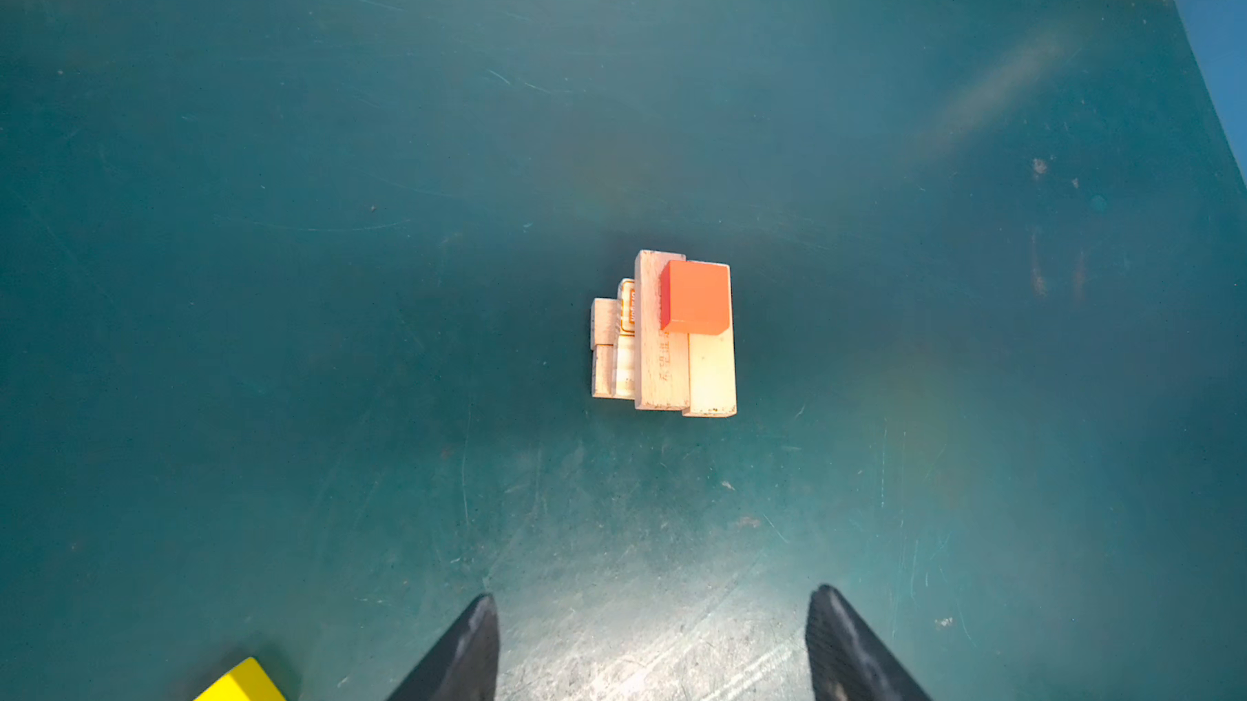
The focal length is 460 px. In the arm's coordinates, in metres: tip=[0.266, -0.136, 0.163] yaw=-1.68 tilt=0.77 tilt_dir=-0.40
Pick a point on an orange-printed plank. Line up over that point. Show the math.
Orange-printed plank: pixel (626, 306)
Where the gripper would land: (567, 531)
Error right in the picture ≈ 0.023 m
Error up in the picture ≈ 0.103 m
Picture right, in the arm's axes = (cos(yaw), sin(yaw)) = (cos(-1.68), sin(-1.68)) = (-0.109, -0.994)
Picture up, in the arm's axes = (-sin(yaw), cos(yaw)) = (0.994, -0.109)
Move = error right × picture right + error up × picture up = 0.023 × (-0.109, -0.994) + 0.103 × (0.994, -0.109) = (0.100, -0.034) m
Target = tip + move = (0.266, -0.136) + (0.100, -0.034) = (0.366, -0.170) m
Length of the move = √(0.100² + (-0.034)²) = 0.106 m
Lined up to begin with (within 0.02 m)? 0.106 ≥ 0.02, so no
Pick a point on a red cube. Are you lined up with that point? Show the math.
Red cube: pixel (695, 295)
Where the gripper would land: (567, 531)
Error right in the picture ≈ 0.048 m
Error up in the picture ≈ 0.101 m
Picture right, in the arm's axes = (cos(yaw), sin(yaw)) = (cos(-1.68), sin(-1.68)) = (-0.109, -0.994)
Picture up, in the arm's axes = (-sin(yaw), cos(yaw)) = (0.994, -0.109)
Move = error right × picture right + error up × picture up = 0.048 × (-0.109, -0.994) + 0.101 × (0.994, -0.109) = (0.095, -0.059) m
Target = tip + move = (0.266, -0.136) + (0.095, -0.059) = (0.361, -0.195) m
Length of the move = √(0.095² + (-0.059)²) = 0.112 m
Lined up (within 0.02 m)? 0.112 ≥ 0.02, so no
